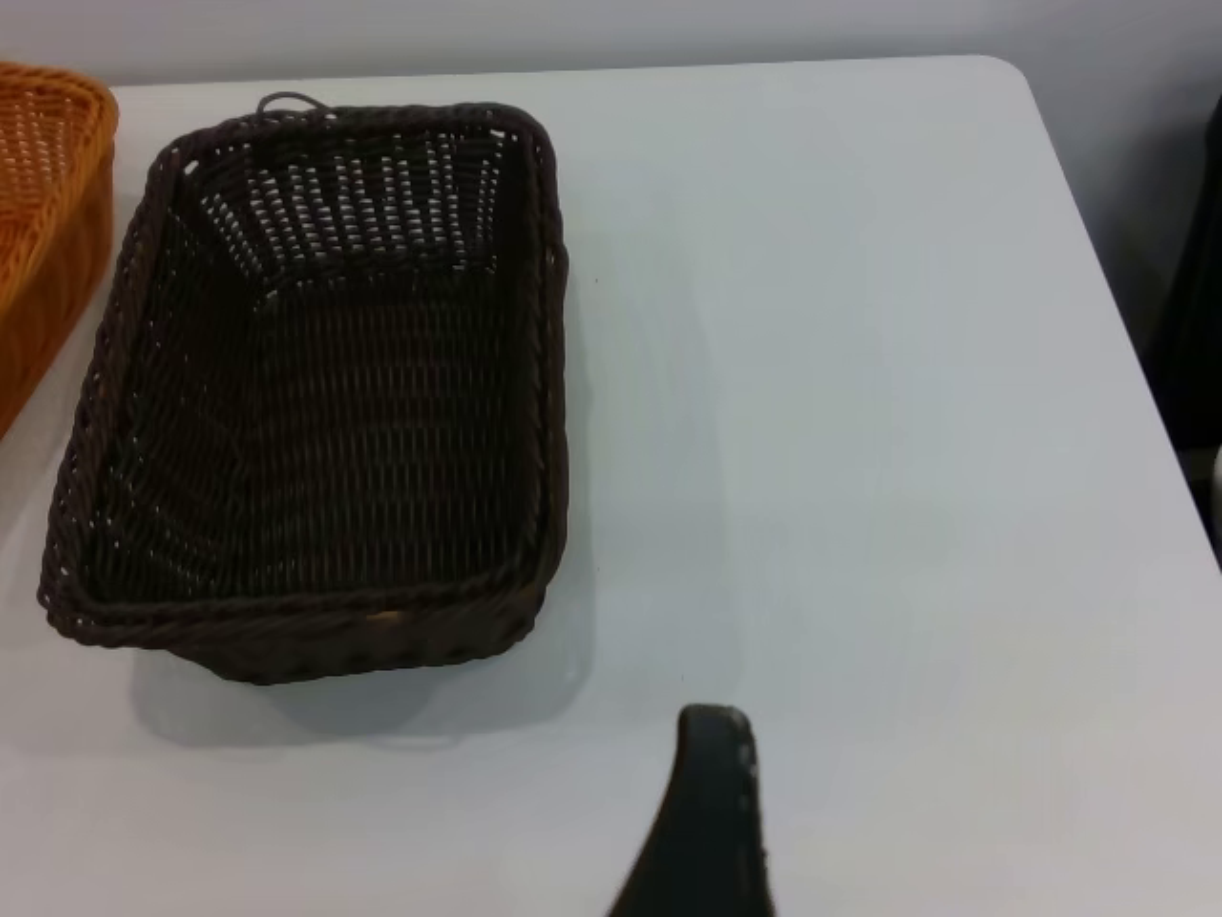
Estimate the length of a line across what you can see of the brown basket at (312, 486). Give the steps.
Actual size ≈ 20.7 cm
Edge pixels: (83, 394), (562, 394)
Size in pixels = 562 − 83 = 479 px
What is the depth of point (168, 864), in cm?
47.7
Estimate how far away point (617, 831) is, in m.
0.478
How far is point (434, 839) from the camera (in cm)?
47.9
